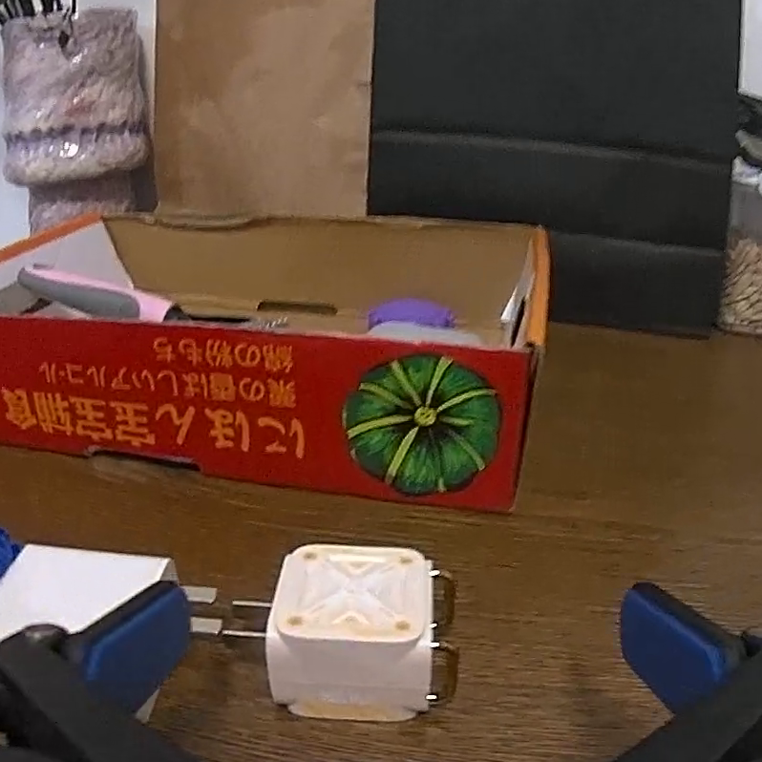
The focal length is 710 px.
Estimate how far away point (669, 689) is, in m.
0.114
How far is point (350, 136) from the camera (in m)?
0.503
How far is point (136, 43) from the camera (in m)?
0.516
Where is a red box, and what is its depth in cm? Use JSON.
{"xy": [215, 406], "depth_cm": 27.4}
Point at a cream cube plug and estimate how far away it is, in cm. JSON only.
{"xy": [355, 631], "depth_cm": 17.2}
